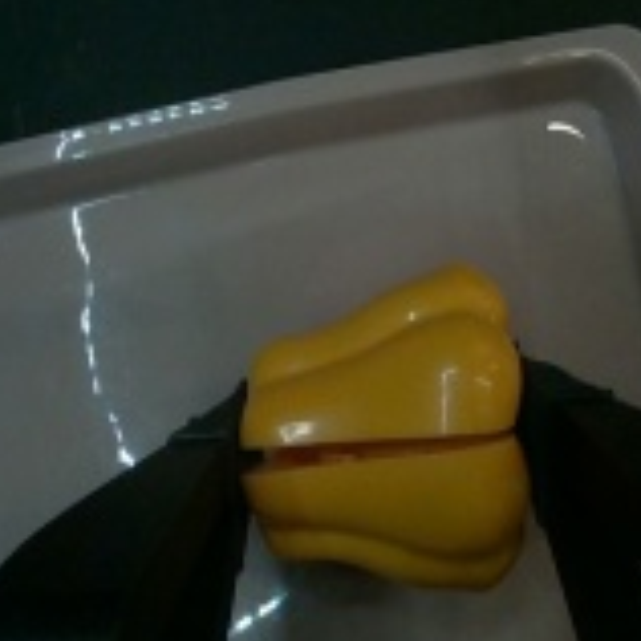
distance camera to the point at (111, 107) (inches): 6.9
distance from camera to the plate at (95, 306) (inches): 6.9
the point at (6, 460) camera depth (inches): 6.9
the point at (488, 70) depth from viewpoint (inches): 6.5
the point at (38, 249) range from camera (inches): 6.9
